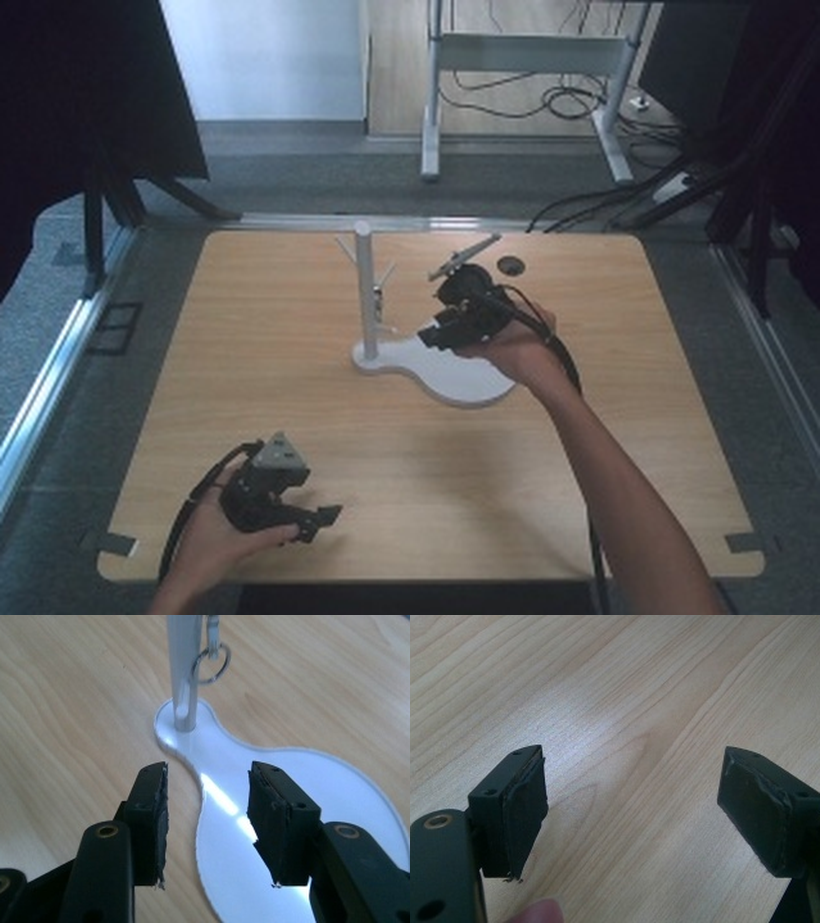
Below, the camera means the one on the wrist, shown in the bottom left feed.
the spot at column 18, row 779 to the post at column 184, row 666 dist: 0.19 m
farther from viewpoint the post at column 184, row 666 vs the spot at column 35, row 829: the spot at column 35, row 829
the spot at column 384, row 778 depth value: 0.26 m
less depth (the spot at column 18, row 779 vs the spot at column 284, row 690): the spot at column 18, row 779
